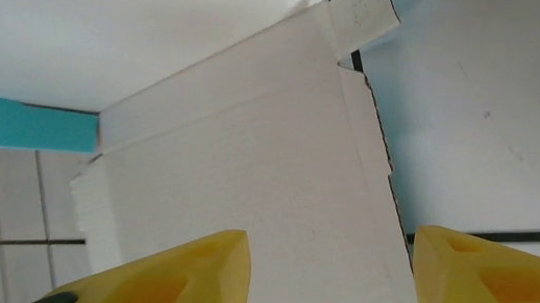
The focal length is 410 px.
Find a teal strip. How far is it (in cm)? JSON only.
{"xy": [19, 125], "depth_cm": 23.3}
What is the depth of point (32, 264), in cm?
33.9
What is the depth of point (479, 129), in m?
0.14
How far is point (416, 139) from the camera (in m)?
0.15
